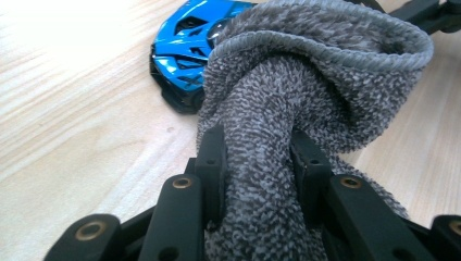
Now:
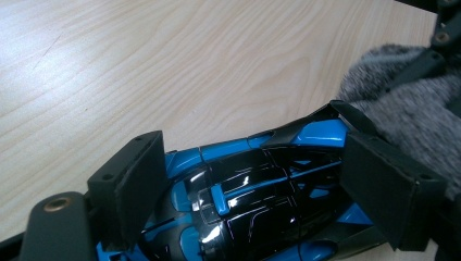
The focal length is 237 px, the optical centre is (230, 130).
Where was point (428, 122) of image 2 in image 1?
moved
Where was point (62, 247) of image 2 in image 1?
on the gripper
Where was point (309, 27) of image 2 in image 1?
out of view
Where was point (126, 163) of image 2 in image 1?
on the gripper
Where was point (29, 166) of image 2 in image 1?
[116, 9]
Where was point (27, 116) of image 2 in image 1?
out of view
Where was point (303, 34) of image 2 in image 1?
out of view
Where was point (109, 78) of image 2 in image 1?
out of view
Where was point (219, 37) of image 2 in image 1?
out of view
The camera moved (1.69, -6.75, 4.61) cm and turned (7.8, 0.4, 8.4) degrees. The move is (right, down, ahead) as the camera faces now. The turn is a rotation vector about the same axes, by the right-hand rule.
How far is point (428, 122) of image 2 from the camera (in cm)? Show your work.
Match in image 1: it moved, so can't triangulate
Depth ≈ 11.1 cm
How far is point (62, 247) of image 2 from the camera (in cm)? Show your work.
Match in image 1: it moves with the camera, so can't triangulate
Depth ≈ 4.8 cm
